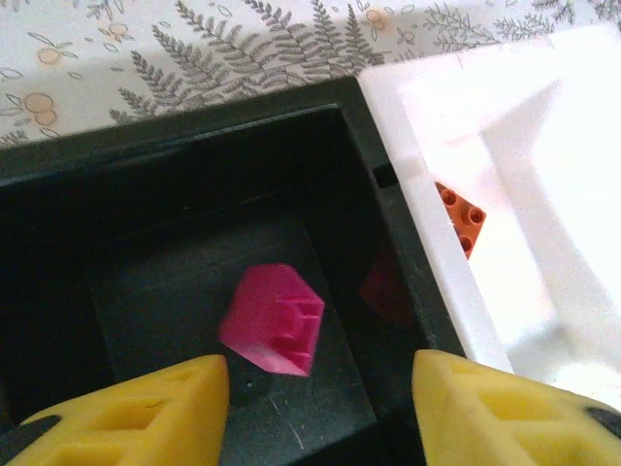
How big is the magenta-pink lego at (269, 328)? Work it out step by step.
Actual span ≈ 4.0 cm
Edges: (261, 367), (283, 264)
Span in the image = √((283 - 261)² + (367 - 264)²) = 105 px
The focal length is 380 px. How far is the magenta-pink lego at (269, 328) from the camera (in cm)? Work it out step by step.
Distance from the camera = focal length · actual span / span in the image = 380 · 4.0 / 105 = 14.5 cm
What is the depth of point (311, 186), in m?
0.166
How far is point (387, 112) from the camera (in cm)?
12.0
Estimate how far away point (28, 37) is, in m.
0.174
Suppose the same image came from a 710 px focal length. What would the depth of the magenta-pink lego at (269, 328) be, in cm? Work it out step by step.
Distance from the camera = focal length · actual span / span in the image = 710 · 4.0 / 105 = 27.0 cm
